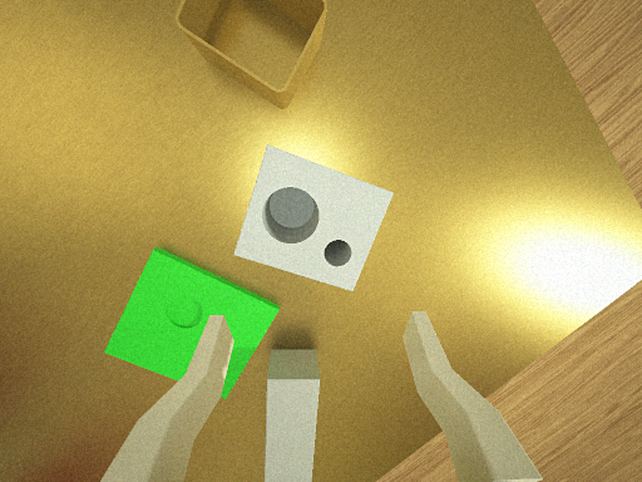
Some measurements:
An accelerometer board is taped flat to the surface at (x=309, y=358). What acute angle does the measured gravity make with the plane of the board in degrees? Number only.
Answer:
0
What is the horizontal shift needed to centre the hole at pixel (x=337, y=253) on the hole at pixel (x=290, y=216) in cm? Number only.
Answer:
4
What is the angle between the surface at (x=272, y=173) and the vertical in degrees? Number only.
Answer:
90
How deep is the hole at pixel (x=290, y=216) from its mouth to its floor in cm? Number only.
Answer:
5
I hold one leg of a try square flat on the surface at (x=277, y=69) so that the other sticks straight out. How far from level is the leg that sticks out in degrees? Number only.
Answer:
90
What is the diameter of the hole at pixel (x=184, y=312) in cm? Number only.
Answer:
3
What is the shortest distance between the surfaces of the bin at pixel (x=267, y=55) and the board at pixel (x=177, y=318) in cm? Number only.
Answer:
15
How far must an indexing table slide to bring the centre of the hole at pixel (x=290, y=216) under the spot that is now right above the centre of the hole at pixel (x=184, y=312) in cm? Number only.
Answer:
13
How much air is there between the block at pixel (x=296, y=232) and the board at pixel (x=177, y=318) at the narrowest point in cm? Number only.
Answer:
5
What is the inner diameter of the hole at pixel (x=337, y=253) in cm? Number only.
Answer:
2
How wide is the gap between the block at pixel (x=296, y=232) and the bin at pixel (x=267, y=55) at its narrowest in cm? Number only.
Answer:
3
